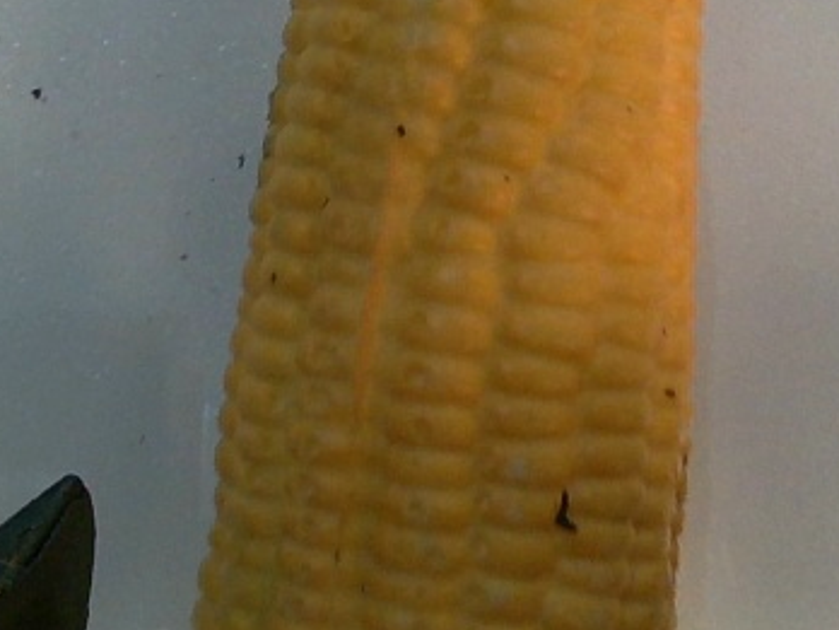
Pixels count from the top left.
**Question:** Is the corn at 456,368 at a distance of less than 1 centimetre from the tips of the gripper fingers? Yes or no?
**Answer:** no

